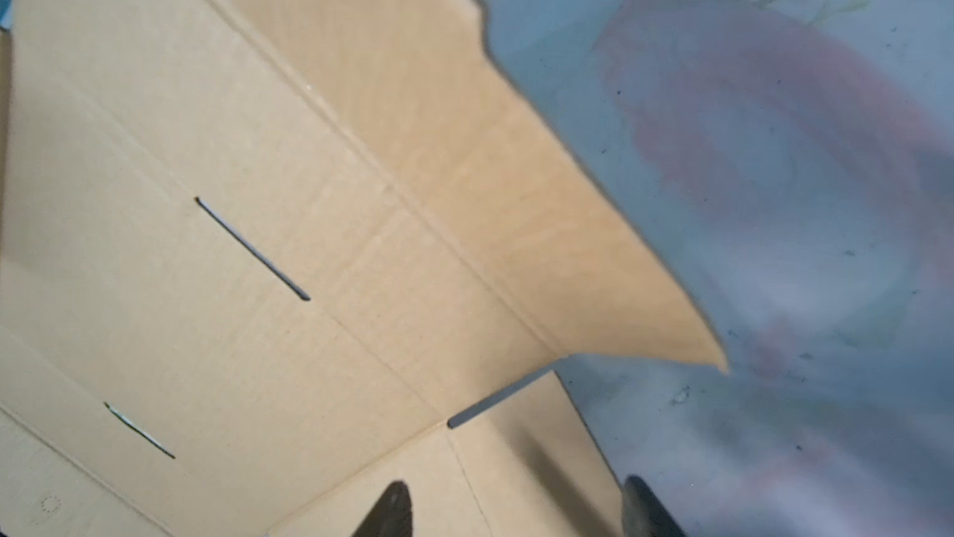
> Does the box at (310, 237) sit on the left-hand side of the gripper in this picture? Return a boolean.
True
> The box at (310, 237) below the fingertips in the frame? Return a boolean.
False.
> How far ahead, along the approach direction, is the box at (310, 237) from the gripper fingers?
Approx. 38 millimetres.
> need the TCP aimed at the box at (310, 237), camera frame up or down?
Up.
